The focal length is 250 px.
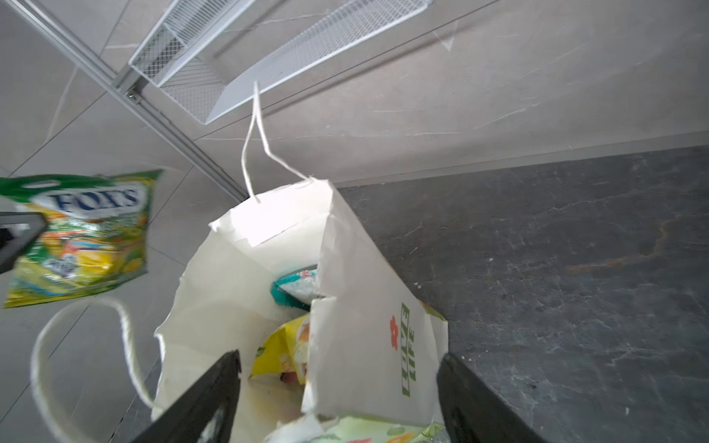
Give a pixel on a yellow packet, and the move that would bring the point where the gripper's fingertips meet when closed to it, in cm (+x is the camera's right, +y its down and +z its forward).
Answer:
[279, 353], offset (-6.5, 8.8, 18.3)

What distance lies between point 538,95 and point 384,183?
283 mm

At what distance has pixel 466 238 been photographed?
1.277ft

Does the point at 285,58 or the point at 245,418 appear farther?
the point at 285,58

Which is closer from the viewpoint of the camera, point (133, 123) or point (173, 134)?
point (133, 123)

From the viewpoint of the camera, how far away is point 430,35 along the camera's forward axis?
337 mm

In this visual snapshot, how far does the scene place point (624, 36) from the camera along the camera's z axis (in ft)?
0.910

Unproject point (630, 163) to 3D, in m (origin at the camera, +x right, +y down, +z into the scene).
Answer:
(0.386, -0.072, 0.328)

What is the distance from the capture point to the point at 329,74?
0.433 m

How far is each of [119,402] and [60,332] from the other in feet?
0.744

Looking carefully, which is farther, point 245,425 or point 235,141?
point 235,141

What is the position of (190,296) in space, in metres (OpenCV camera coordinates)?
(-0.149, 0.070, 0.250)

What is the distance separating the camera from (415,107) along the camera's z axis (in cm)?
42.7

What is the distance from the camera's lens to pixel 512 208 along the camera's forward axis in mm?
376

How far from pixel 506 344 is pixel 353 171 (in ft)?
1.435

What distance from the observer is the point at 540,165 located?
389mm

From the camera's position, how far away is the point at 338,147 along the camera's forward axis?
567mm

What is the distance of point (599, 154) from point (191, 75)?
672 mm
